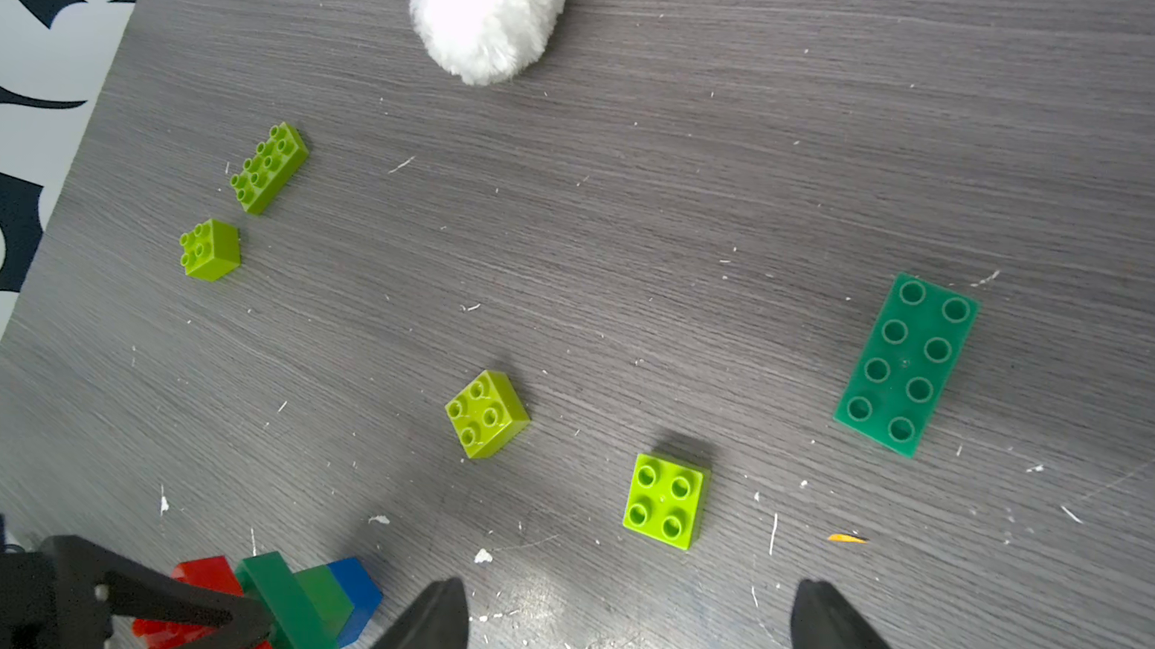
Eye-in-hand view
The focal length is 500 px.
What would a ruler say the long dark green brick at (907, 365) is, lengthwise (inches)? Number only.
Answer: 2.5
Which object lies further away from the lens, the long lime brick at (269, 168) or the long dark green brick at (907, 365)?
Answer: long lime brick
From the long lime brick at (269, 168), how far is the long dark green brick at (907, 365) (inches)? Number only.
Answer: 17.8
